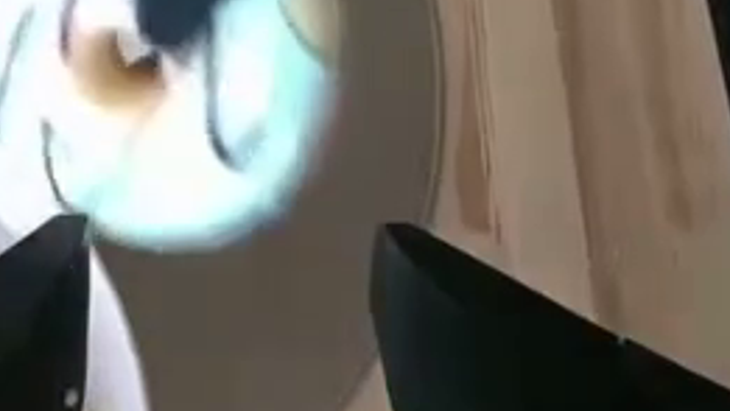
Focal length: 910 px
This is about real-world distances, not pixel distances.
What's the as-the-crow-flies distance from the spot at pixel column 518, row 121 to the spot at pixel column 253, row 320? Straight line: 14.5cm.
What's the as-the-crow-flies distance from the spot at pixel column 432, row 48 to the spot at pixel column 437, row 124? Straight line: 3.1cm.
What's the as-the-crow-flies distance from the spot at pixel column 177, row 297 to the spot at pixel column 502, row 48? Straight line: 17.8cm.
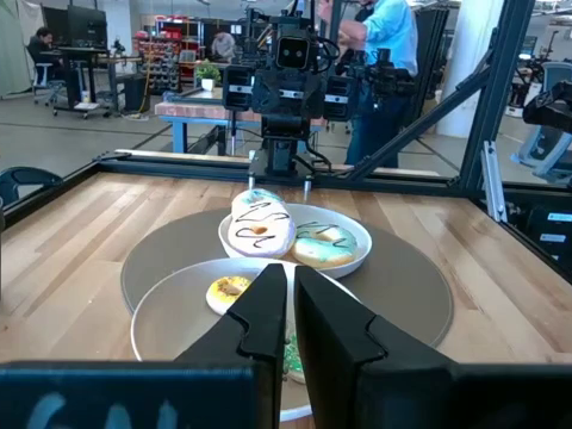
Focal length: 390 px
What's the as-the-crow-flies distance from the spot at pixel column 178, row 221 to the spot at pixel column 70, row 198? Straight line: 20.9cm.
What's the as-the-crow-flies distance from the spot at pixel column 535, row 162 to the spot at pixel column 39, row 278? Straight line: 400.7cm.
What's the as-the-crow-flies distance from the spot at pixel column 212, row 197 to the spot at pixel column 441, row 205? Straight line: 42.4cm.
